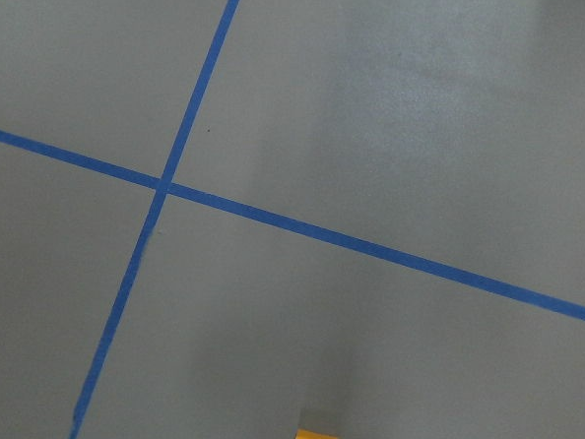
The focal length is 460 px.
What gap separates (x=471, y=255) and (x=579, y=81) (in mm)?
171

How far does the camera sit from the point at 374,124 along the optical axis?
15.00 inches

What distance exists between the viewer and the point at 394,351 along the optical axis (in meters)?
0.349

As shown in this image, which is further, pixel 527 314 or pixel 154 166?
pixel 154 166

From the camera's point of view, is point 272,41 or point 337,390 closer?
point 337,390

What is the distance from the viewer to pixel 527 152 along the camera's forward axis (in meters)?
0.366

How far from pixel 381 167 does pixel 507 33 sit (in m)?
0.158

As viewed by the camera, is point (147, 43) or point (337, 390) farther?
point (147, 43)

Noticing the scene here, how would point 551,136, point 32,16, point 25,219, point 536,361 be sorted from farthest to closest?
point 32,16 > point 25,219 > point 551,136 > point 536,361

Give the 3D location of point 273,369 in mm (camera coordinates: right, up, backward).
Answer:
(-15, -117, -355)

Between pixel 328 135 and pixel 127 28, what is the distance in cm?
21.3

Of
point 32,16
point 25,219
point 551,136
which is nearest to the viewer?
point 551,136

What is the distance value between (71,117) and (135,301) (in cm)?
17.6

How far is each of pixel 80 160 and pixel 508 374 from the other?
15.35 inches

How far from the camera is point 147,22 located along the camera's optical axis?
1.365 feet

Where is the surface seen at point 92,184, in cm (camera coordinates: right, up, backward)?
(-17.4, 3.0, -39.4)

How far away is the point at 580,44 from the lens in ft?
1.237

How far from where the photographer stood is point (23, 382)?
371 millimetres

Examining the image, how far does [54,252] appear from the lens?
387 mm

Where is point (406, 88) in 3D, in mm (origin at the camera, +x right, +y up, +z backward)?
(96, 111, -384)

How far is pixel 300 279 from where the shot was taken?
0.365 meters

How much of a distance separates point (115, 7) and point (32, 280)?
258 millimetres

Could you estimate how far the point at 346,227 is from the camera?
369 mm
